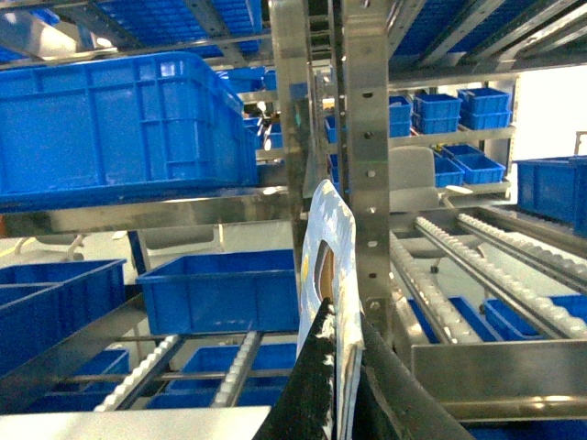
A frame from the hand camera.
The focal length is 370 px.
A string stretched from the perforated steel post near 369,183 to point 207,304 would measure 67.3 cm.
Between point 231,137 and point 409,425, the one more in the foreground is point 409,425.
Comparing the perforated steel post near 369,183 with point 207,304, the nearer to the camera is the perforated steel post near 369,183.
As the crow flies, point 409,425 to point 503,247 is 100.8 cm.
In camera coordinates, point 71,56 has a depth of 98.9 cm.
